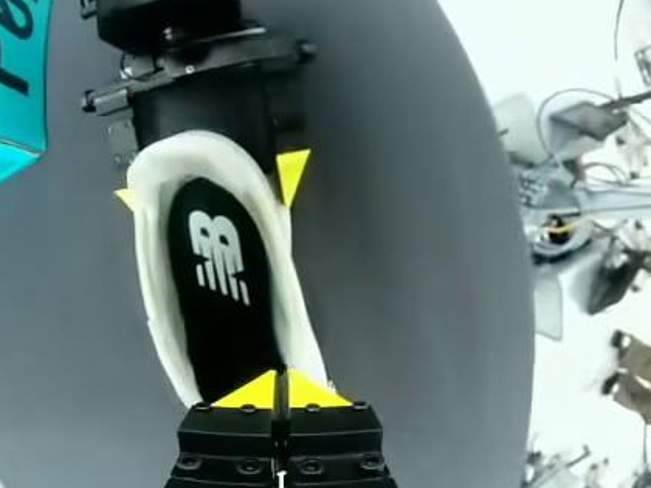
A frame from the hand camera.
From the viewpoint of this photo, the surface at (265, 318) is 8 in away.
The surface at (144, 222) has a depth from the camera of 5 in.
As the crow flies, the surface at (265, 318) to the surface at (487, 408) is 10 in.
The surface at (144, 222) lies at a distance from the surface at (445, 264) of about 9 in.
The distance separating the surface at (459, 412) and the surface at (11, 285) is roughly 17 in.
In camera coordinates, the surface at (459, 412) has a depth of 10 in.
